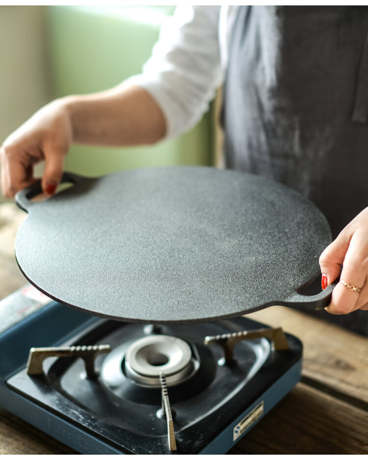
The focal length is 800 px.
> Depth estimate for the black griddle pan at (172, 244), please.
Around 86.4 centimetres.
